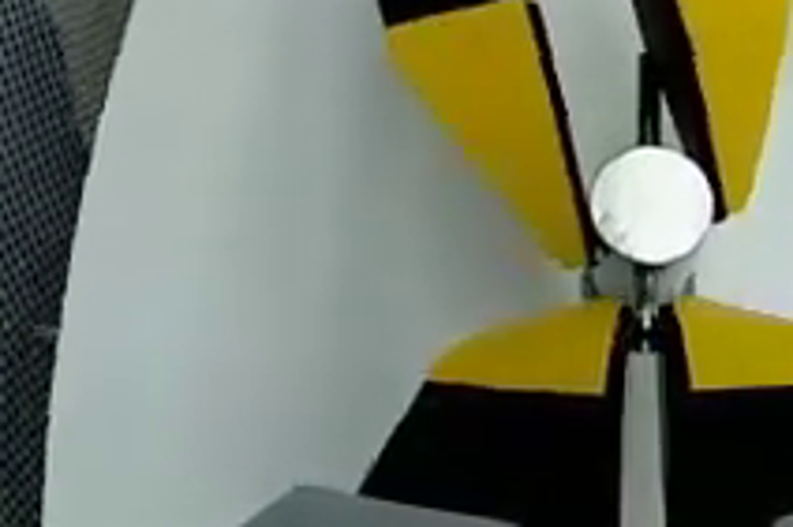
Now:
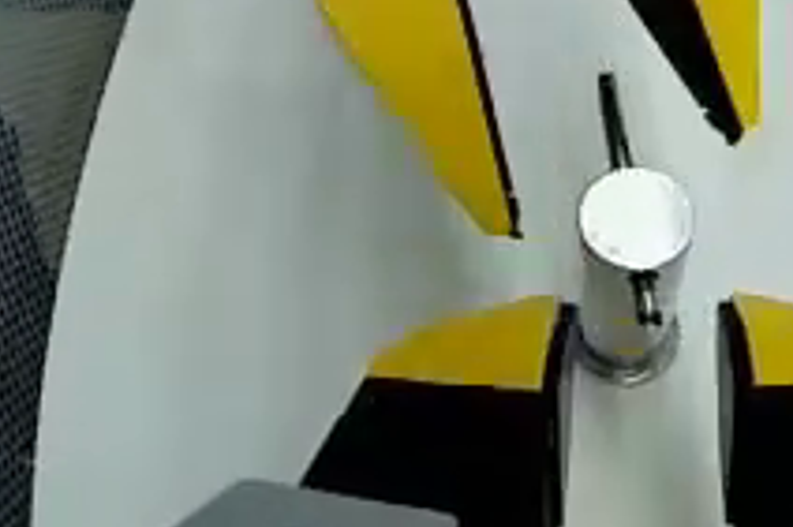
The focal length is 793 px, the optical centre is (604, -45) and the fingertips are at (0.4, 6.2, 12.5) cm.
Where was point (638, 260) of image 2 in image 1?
[646, 251]
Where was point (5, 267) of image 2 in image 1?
[48, 156]
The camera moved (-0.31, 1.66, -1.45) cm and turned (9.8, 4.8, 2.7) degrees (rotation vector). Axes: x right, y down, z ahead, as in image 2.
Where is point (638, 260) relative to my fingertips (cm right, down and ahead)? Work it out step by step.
In image 1: (646, 251)
Lens distortion: large, but it mostly cancels out here
Without the rotation = (646, 251) rotated by (-9.8, -4.8, -2.7) degrees = (599, 416)
Parallax in y = 416 − 260 = 156 px
Pixels from centre = 416 − (-45) = 461 px
Depth = (focal length × move down − pixels from centre × move ahead) ÷ parallax = (793 × 1.66 − 461 × (-1.45)) ÷ 156 = (1316.38 − (-668.45)) ÷ 156 = 1984.83 ÷ 156 = 12.7 cm
Right of the camera ≈ 0.6 cm
Down from the camera ≈ 5.2 cm
From the fingertips = (right, down, depth) − fingertips = (0.6, 5.2, 12.7) − (0.4, 6.2, 12.5) = (0.2, -1.0, 0.2) cm
Is that point where the fingertips would close? yes
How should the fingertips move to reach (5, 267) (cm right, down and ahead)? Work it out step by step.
In image 1: (48, 156)
Lens distortion: too large to triangulate
Depth by eye ≈ 18.3 cm
Right of the camera ≈ -19.0 cm
Down from the camera ≈ 9.9 cm
From the fingertips = (right, down, depth) − fingertips = (-19.0, 9.9, 18.3) − (0.4, 6.2, 12.5) = (-19.4, 3.7, 5.8) cm
Is that point where the fingertips would close? no
